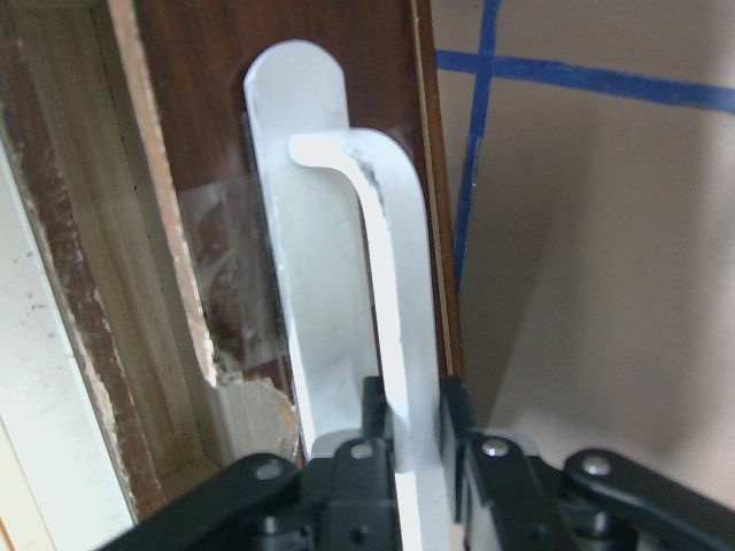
Q1. Compute the depth of point 551,196 in camera coordinates. Give it in m.
A1. Relative to the camera, point 551,196 sits at a depth of 0.266 m.

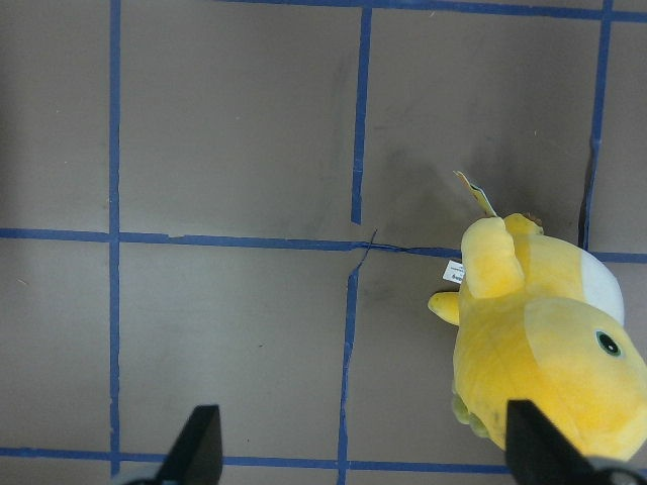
Q2. Compute the depth of point 194,170 in camera coordinates. Give it in m.
A2. Relative to the camera, point 194,170 sits at a depth of 0.464 m.

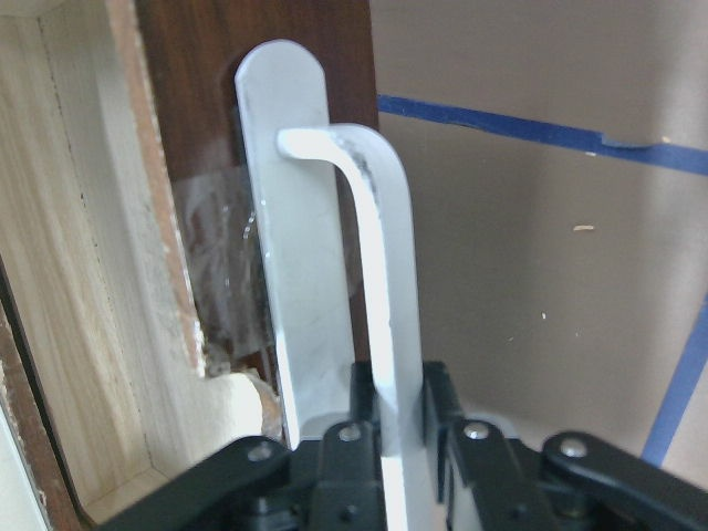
Q3. Compute the depth of point 517,156 in camera coordinates. Give it in m.
A3. Relative to the camera, point 517,156 sits at a depth of 0.257 m.

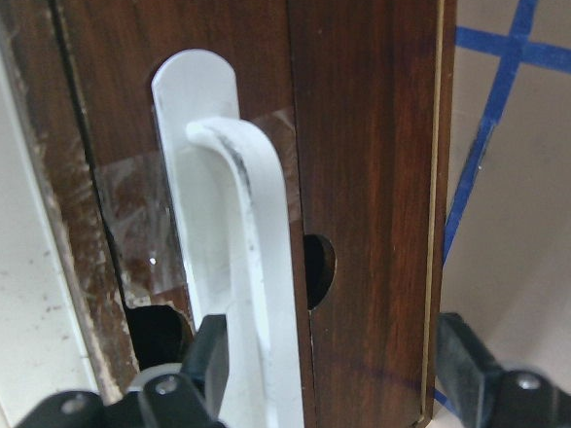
Q4. Compute the depth of point 267,387 in camera coordinates. Give it in m.
A4. Relative to the camera, point 267,387 sits at a depth of 0.158 m.

